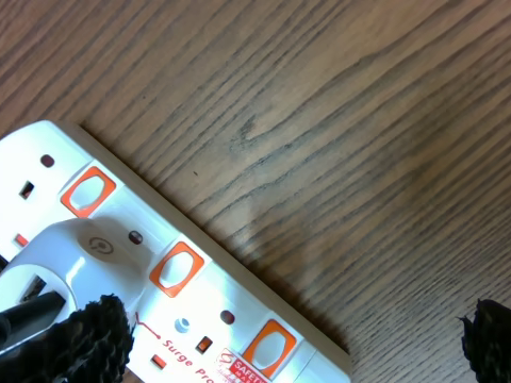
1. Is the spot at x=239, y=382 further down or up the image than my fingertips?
down
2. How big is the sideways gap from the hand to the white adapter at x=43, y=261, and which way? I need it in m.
0.095 metres to the left
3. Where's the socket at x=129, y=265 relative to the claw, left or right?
left
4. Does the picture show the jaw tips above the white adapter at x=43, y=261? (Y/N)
N
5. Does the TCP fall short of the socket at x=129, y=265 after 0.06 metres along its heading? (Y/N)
N
